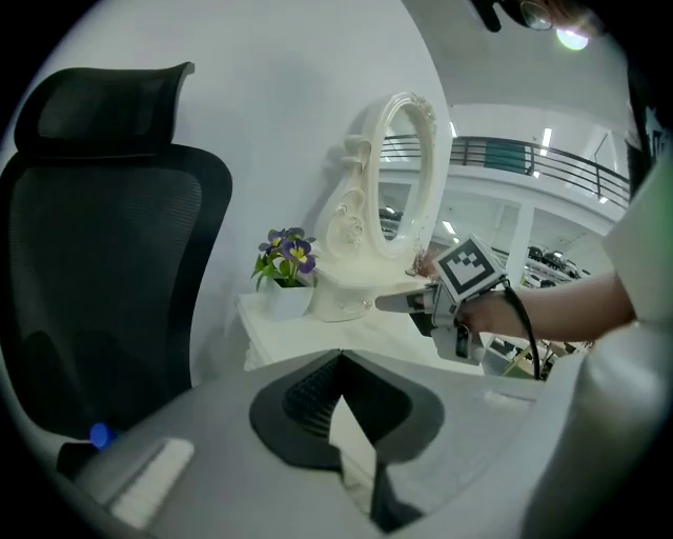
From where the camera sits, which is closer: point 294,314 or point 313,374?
point 313,374

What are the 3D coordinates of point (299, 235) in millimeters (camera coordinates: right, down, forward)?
(-65, -60, 264)

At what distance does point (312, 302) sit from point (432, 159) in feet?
2.778

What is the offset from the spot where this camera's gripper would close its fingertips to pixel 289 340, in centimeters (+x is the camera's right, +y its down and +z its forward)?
(-7.9, 5.2, 11.1)

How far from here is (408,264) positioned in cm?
78.4

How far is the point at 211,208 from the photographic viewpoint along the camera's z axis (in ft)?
0.572

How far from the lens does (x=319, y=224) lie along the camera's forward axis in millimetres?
357

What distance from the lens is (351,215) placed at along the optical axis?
389mm

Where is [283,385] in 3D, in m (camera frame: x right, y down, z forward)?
(-0.024, 0.052, 0.061)

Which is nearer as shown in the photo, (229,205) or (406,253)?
(229,205)

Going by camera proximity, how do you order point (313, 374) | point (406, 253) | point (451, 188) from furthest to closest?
point (451, 188)
point (406, 253)
point (313, 374)

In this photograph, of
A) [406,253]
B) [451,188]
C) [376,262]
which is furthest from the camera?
[451,188]

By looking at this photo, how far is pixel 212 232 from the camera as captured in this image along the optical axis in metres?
0.179

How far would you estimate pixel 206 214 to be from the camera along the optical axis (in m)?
0.171

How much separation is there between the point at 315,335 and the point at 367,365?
0.187m

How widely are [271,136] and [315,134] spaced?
11.4 cm

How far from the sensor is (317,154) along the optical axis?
34.3 centimetres

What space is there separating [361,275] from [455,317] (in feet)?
0.742

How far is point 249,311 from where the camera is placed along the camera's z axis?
0.838 feet

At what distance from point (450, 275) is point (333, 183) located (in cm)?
36.7

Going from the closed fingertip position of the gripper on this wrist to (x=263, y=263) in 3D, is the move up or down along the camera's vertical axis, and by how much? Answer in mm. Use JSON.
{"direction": "up", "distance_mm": 63}

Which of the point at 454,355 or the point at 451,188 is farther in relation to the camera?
the point at 451,188

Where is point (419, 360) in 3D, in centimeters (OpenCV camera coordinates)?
(15.1, 16.7, 25.2)

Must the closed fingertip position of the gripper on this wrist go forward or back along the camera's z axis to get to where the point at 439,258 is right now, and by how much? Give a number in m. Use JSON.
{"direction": "forward", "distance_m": 0.077}

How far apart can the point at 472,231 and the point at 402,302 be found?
492.1cm

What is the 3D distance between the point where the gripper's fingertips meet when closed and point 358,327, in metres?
0.215

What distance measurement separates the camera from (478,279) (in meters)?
0.149
